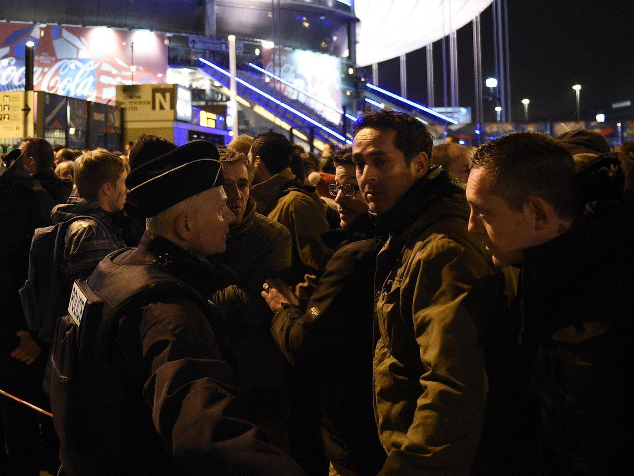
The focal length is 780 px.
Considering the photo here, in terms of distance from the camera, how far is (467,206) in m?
2.66

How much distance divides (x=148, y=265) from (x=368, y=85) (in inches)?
3026

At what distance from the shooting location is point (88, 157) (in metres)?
4.25

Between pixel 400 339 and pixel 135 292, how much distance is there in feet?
2.88

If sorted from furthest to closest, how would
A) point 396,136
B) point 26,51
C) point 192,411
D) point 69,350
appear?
1. point 26,51
2. point 396,136
3. point 69,350
4. point 192,411

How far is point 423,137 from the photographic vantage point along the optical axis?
9.69 ft

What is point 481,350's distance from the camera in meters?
2.30

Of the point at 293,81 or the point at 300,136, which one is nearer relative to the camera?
the point at 300,136

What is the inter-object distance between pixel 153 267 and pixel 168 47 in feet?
180

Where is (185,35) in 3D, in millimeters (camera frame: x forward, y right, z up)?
(55573, -9451, 14524)

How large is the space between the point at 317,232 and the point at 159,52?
169 feet

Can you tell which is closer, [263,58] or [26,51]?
[26,51]

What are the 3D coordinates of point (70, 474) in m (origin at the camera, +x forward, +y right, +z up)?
(2.21, -0.71, -0.68)

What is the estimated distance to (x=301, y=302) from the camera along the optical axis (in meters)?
4.03

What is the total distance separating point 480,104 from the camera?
59937mm

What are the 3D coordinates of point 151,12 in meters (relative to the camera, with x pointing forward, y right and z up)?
(56.50, -12.14, 16.54)

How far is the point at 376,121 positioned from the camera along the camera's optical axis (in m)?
2.94

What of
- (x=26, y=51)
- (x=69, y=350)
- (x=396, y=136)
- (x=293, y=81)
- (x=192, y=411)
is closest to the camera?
(x=192, y=411)

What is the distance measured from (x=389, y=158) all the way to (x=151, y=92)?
12.7m

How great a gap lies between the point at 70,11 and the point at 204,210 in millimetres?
56297

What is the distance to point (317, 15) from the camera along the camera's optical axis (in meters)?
65.6

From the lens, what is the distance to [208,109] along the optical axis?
34.0 metres

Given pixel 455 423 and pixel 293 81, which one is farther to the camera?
pixel 293 81
